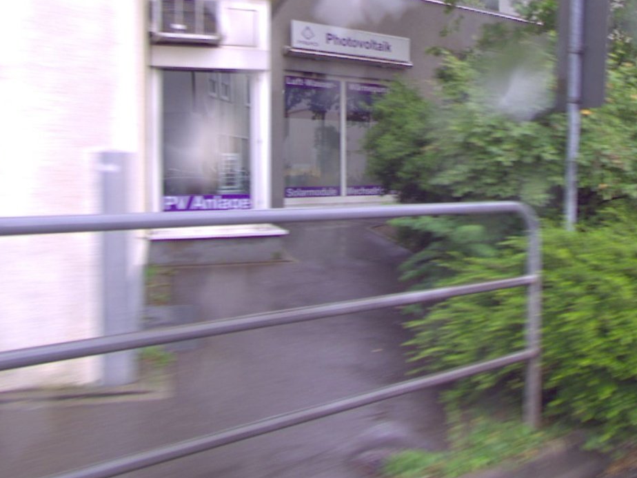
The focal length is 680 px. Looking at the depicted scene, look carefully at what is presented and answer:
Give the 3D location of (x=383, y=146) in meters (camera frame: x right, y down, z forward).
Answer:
(0.68, -0.93, 7.05)

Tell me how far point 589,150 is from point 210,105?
470cm

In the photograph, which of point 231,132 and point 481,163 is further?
point 231,132

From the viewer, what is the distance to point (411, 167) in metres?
7.00

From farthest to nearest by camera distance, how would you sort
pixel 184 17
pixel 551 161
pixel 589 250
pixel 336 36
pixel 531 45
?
pixel 336 36 → pixel 184 17 → pixel 531 45 → pixel 551 161 → pixel 589 250

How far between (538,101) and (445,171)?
0.83 metres

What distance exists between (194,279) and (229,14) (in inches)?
119

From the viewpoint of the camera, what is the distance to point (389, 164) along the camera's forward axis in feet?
24.6

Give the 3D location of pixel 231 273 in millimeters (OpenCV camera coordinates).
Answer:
(-926, 351, 7603)

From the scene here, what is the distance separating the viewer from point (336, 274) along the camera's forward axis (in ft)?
23.3

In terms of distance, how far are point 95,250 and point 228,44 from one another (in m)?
4.54

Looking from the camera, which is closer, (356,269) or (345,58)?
(356,269)

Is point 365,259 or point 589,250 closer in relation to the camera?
point 589,250

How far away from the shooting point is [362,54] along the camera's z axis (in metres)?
13.8

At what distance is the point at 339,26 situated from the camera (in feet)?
44.2

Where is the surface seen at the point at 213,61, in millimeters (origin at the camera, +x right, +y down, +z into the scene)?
(-1179, -1921, 7688)

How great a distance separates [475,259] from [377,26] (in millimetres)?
10310

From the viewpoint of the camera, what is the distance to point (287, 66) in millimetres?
13133

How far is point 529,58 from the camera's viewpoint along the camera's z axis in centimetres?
519

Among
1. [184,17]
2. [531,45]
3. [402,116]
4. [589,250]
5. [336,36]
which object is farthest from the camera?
[336,36]

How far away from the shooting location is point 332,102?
1410cm

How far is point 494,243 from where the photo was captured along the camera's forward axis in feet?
16.2

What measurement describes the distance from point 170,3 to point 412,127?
9.39 ft
